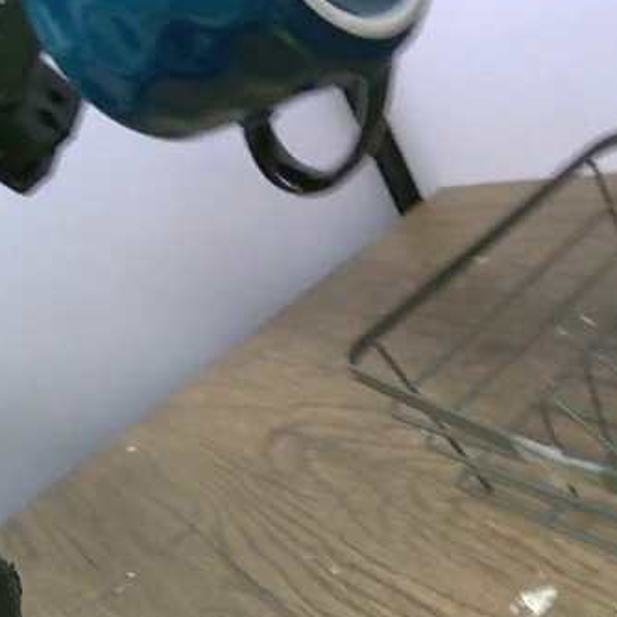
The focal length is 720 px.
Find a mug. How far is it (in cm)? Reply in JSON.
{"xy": [193, 10], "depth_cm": 17.2}
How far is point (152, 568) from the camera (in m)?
0.492
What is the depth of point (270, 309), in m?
0.873
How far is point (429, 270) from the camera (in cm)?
70.9
